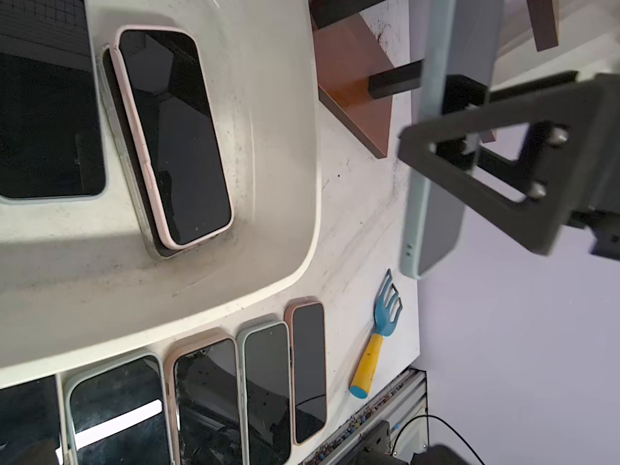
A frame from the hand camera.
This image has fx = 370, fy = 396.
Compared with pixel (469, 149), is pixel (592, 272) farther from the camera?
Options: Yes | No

Yes

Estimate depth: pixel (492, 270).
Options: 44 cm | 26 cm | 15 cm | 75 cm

75 cm

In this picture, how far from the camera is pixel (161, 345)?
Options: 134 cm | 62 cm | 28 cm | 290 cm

28 cm

